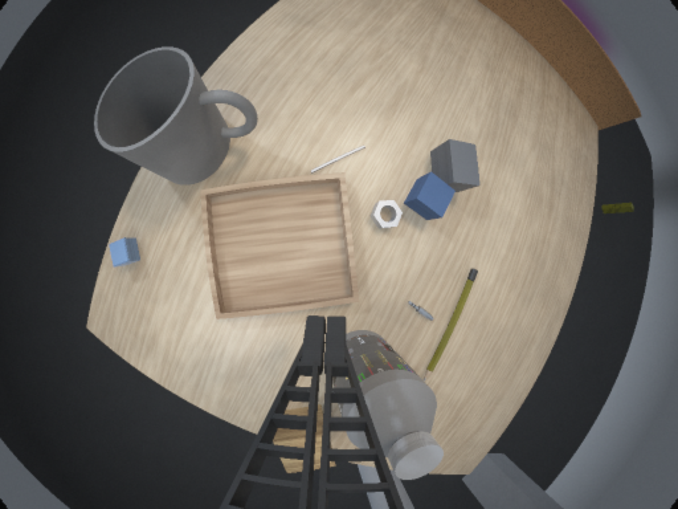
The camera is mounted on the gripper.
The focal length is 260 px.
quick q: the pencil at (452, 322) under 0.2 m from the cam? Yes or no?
no
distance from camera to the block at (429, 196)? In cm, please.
approx. 22.9 cm
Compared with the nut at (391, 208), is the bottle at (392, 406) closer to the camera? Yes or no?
yes
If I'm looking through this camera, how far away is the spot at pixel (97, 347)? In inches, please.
approx. 36.6 in
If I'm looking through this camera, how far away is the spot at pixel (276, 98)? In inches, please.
approx. 9.2 in
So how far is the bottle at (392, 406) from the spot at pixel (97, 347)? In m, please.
approx. 1.643 m
